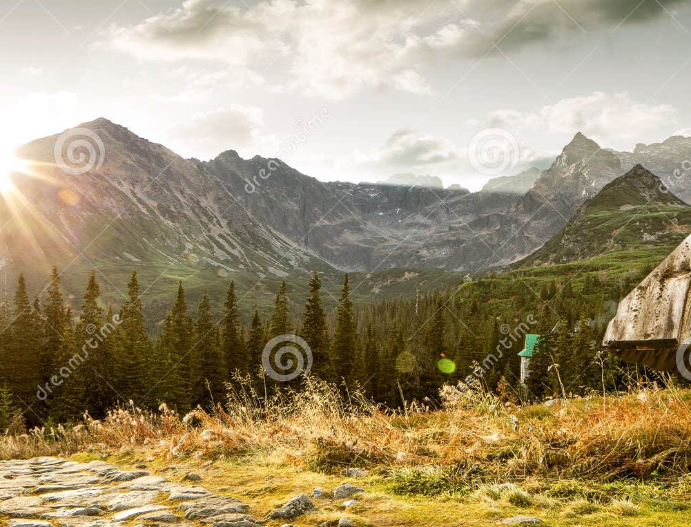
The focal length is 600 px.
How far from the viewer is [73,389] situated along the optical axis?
36617 mm

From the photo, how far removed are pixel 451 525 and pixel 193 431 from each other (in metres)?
6.60

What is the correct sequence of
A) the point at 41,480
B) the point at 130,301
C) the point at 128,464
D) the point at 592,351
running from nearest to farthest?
the point at 41,480, the point at 128,464, the point at 592,351, the point at 130,301

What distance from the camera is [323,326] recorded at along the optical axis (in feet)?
154

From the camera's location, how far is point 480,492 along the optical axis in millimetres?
6646

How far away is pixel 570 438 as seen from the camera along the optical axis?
25.2 feet

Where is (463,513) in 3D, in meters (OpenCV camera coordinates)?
(1.22, 2.57, 6.08)

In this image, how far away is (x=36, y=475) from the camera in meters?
8.86

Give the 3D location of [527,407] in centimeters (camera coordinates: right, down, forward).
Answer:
(340, 269, 1094)

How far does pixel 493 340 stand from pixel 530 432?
6847cm

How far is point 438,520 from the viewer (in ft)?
19.3

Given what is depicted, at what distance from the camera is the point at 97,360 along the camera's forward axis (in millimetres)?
38304

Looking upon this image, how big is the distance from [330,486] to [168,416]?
5.98 meters

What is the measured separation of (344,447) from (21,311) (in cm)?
4062

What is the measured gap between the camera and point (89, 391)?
3777cm

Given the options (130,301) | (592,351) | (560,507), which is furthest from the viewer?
(130,301)

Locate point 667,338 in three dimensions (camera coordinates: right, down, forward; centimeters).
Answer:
(190, 44, 341)

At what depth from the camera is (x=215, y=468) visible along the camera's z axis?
924 centimetres

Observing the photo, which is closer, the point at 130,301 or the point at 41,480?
the point at 41,480

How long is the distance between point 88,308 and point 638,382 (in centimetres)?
4283

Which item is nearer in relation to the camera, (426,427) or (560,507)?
(560,507)

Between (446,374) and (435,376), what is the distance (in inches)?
52.4

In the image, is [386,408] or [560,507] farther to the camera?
[386,408]
